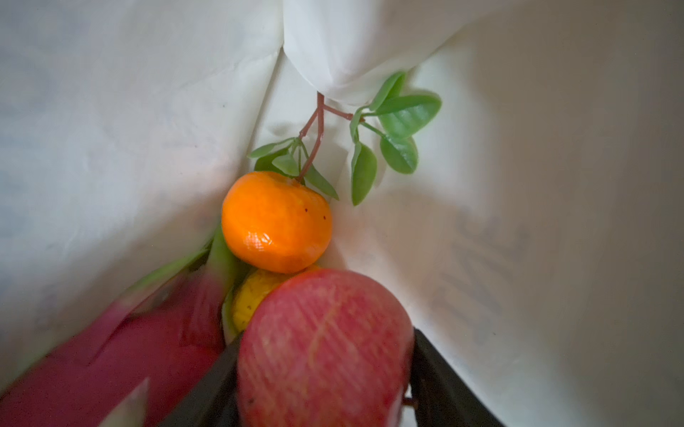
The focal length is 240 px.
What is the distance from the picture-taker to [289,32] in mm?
132

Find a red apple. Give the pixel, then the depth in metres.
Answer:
[321, 362], 0.069 metres

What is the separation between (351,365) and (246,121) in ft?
0.48

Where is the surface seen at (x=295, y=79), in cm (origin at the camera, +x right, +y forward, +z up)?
(-2.3, 15.7, 7.9)

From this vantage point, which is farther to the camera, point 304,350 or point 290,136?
point 290,136

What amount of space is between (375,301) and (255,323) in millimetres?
42

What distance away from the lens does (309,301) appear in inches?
3.15

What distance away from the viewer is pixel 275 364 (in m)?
0.07

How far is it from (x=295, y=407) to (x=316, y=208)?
0.279 ft

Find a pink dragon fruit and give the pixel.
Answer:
[110, 351]

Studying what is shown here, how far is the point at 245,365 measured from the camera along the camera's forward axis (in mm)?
73

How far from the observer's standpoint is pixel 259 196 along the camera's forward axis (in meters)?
0.12

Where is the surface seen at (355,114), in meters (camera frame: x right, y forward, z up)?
(0.016, 0.150, 0.055)

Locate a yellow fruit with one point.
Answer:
[251,295]

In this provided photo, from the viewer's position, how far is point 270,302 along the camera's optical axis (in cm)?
8.4

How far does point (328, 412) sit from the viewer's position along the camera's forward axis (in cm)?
6.3

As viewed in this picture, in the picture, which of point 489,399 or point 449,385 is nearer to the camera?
point 449,385

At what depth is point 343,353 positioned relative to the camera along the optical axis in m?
0.07

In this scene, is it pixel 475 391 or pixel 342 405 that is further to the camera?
pixel 475 391

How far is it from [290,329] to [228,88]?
0.474 feet
